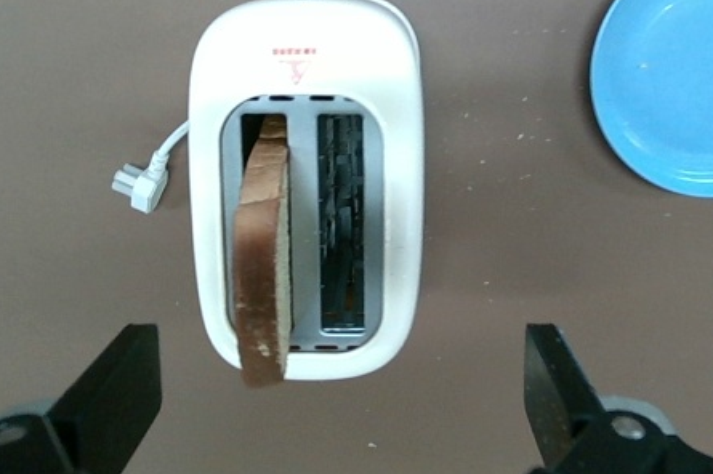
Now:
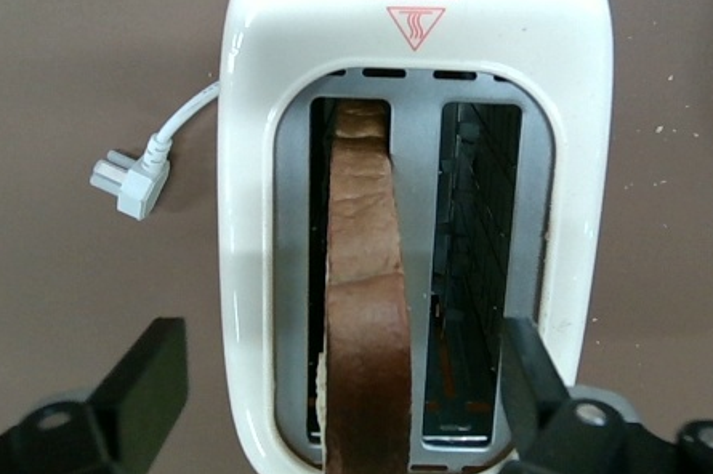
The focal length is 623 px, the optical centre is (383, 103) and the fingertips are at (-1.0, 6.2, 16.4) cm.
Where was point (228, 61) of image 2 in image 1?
[191, 96]
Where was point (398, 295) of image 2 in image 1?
[273, 209]
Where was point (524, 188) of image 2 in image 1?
[368, 164]
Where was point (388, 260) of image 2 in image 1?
[272, 194]
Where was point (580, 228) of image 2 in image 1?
[403, 186]
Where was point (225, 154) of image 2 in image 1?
[191, 149]
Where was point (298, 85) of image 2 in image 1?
[232, 107]
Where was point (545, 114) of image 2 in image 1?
[375, 118]
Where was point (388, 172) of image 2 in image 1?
[284, 154]
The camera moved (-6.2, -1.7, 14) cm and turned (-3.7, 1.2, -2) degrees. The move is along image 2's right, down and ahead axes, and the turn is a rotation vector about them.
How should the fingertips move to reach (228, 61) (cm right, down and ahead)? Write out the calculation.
Match in image 1: (191, 96)
Lens distortion: small
Without the rotation = (191, 96) rotated by (3.7, -1.2, 2) degrees = (177, 48)
Parallax in x = 177 - 228 = -51 px
Pixels from centre = 177 - 383 = -206 px
Depth = (focal length · move right - pixels from centre · move ahead) / parallax = (623 · (-6.2) - (-206) · 14) / (-51) = (-3862.6 - (-2884)) / (-51) = -978.6 / (-51) = 19.2 cm
Right of the camera = (x - centre x) · depth / focal length = (228 - 383) · 19.2 / 623 = -4.8 cm
Down from the camera = (y - centre y) · depth / focal length = (61 - 103) · 19.2 / 623 = -1.3 cm
Offset = (right, down, depth) - fingertips = (-4.8, -1.3, 19.2) - (-1.0, 6.2, 16.4) = (-3.8, -7.5, 2.8) cm
Would closing now pinch that exact spot? no
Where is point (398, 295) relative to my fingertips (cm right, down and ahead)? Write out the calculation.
Match in image 1: (273, 209)
Lens distortion: small
Without the rotation = (273, 209) rotated by (3.7, -1.2, 2) degrees = (258, 164)
Parallax in x = 258 - 398 = -140 px
Pixels from centre = 258 - 383 = -125 px
Depth = (focal length · move right - pixels from centre · move ahead) / parallax = (623 · (-6.2) - (-125) · 14) / (-140) = (-3862.6 - (-1750)) / (-140) = -2112.6 / (-140) = 15.1 cm
Right of the camera = (x - centre x) · depth / focal length = (398 - 383) · 15.1 / 623 = 0.4 cm
Down from the camera = (y - centre y) · depth / focal length = (295 - 103) · 15.1 / 623 = 4.7 cm
Offset = (right, down, depth) - fingertips = (0.4, 4.7, 15.1) - (-1.0, 6.2, 16.4) = (1.4, -1.5, -1.3) cm
Would closing now pinch that exact spot? maybe
